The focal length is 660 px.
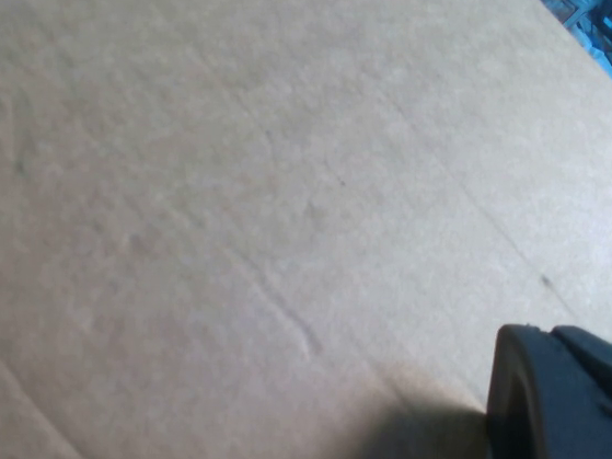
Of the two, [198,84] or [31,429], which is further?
[198,84]

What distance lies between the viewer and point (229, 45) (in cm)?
20.5

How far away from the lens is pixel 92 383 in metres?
0.135

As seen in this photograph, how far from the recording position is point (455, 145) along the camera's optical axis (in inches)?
9.39

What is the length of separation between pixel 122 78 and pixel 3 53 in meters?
0.029

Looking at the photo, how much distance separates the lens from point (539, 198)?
9.73 inches

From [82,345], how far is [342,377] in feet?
0.213

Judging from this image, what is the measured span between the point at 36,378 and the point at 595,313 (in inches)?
7.16

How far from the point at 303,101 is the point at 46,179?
8.8cm

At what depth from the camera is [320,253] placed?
184 millimetres

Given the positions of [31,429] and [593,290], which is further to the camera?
[593,290]

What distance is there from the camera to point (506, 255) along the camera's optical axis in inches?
8.76

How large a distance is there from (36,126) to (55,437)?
0.073 metres

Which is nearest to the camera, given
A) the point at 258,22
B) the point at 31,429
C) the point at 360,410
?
the point at 31,429

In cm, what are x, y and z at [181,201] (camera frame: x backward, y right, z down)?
(-16.8, -3.2, -0.7)

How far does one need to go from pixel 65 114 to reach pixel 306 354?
84 mm

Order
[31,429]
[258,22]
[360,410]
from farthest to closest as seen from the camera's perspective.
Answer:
[258,22] > [360,410] > [31,429]

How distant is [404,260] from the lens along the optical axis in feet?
0.652

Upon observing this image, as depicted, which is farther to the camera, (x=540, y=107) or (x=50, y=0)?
(x=540, y=107)

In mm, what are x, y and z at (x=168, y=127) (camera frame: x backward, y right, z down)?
(-178, -37, -27)

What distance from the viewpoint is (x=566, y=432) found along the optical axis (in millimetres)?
83

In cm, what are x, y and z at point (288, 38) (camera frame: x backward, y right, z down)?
(-22.1, -0.6, -6.3)

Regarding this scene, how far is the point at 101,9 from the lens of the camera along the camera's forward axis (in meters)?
0.186
